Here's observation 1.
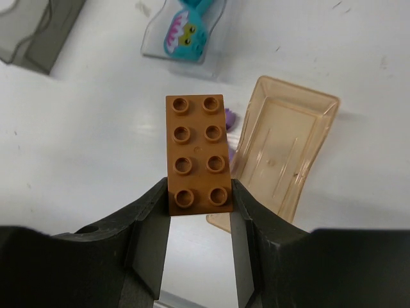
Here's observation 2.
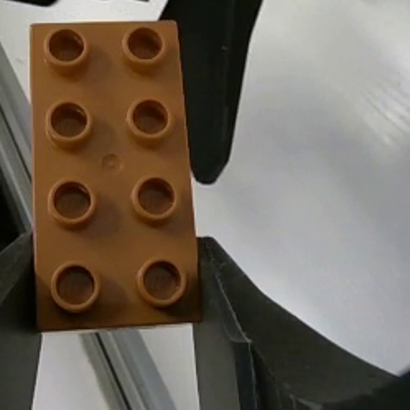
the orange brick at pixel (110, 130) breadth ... 3.1 cm
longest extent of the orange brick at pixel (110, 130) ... 6.2 cm
